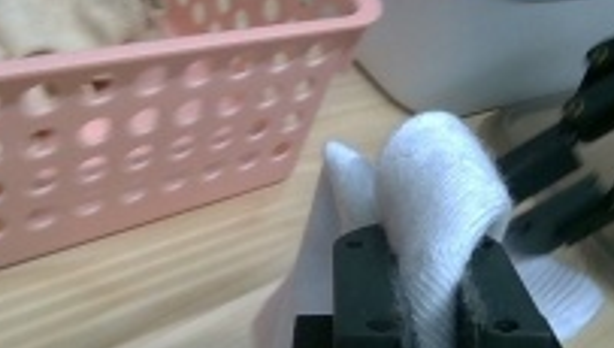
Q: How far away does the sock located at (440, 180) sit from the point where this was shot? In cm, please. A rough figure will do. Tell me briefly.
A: That's 11 centimetres.
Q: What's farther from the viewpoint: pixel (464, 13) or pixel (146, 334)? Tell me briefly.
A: I'd go with pixel (464, 13).
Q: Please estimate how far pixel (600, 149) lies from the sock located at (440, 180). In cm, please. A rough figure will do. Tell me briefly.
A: About 29 centimetres apart.
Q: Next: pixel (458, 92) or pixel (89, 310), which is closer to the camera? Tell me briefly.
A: Pixel (89, 310), it seems.
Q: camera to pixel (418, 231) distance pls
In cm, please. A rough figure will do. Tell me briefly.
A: Looks like 10 centimetres.
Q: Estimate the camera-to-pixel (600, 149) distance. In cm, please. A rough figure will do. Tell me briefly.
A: 36 centimetres, roughly.
